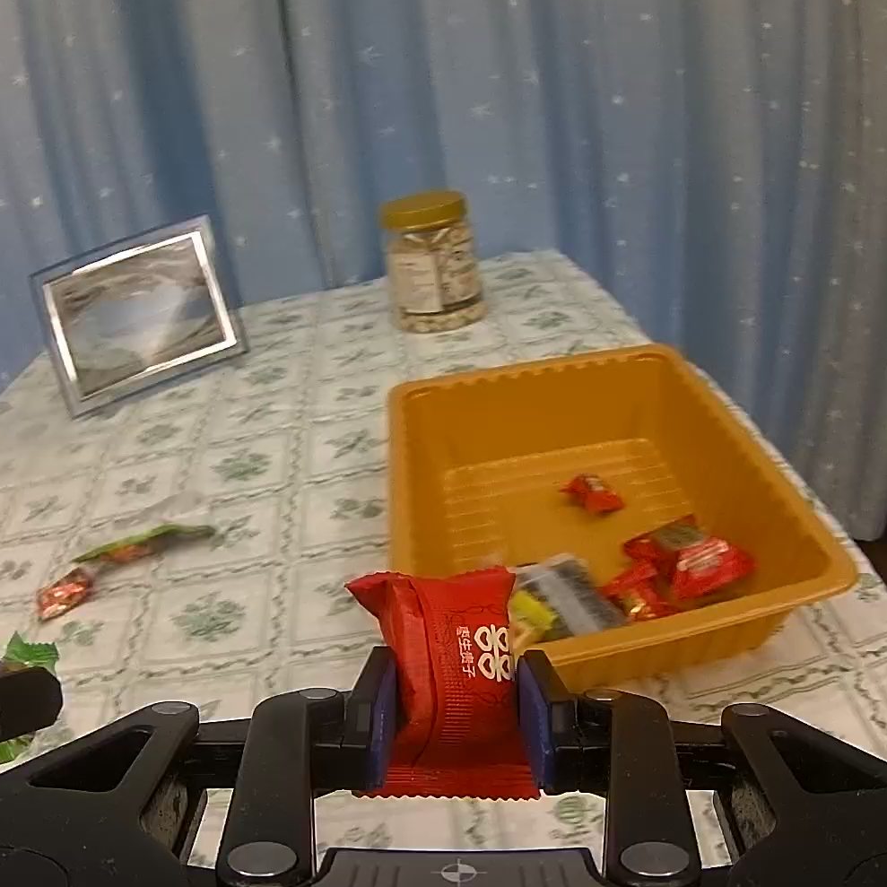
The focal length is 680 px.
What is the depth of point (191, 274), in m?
0.683
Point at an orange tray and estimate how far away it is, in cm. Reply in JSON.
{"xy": [810, 553], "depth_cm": 29.8}
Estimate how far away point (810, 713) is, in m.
0.290
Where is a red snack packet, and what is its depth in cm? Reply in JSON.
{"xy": [456, 647], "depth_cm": 13.8}
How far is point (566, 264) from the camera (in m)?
0.854
